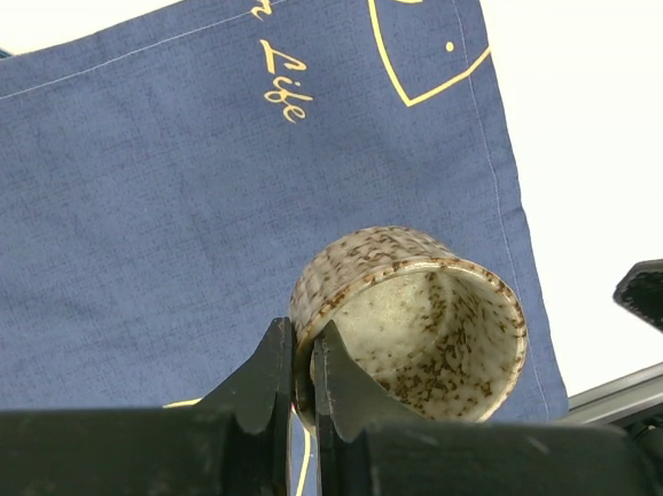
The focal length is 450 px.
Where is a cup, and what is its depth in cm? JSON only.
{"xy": [427, 320], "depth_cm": 16.7}
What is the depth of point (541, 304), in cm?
37.4
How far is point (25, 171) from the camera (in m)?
0.306
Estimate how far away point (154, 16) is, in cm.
29.6
